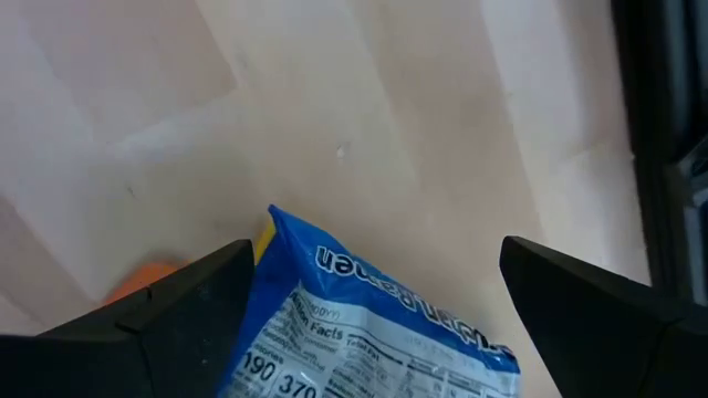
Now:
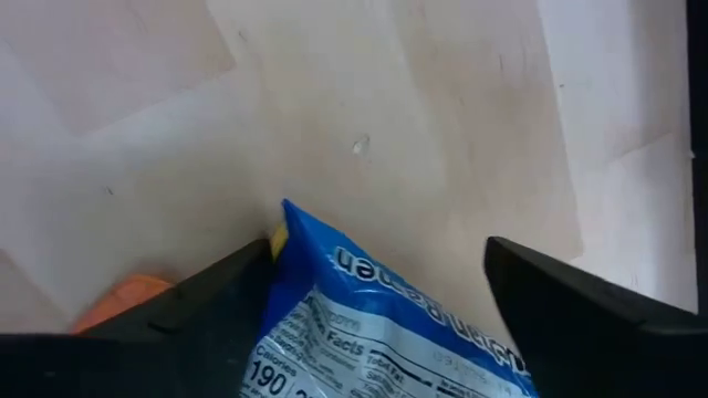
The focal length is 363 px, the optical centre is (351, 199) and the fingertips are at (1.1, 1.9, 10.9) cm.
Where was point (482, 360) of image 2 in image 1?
[450, 341]
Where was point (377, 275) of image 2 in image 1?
[354, 269]
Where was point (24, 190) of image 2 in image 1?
[60, 190]
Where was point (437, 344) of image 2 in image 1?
[408, 328]
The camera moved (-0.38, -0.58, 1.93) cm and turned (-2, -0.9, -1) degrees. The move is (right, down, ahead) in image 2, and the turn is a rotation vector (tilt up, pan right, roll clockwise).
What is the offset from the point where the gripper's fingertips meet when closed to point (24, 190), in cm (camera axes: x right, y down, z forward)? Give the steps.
Match in image 1: (60, 190)
Lens distortion: small
With the camera's turn undone = (60, 190) rotated by (2, 0.9, 1) degrees = (69, 173)
Parallax in x = 69 - 24 = 45 px
Pixels from centre = 69 - 351 = -282 px
Depth = (focal length · move right - pixels from centre · move ahead) / parallax = (363 · (-0.38) - (-282) · 1.93) / 45 = (-137.94 - (-544.26)) / 45 = 406.32 / 45 = 9.0 cm
Right of the camera = (x - centre x) · depth / focal length = (24 - 351) · 9.0 / 363 = -8.1 cm
Down from the camera = (y - centre y) · depth / focal length = (190 - 199) · 9.0 / 363 = -0.2 cm
Offset = (right, down, depth) - fingertips = (-8.1, -0.2, 9.0) - (1.1, 1.9, 10.9) = (-9.2, -2.1, -1.9) cm
Between the fingers? no
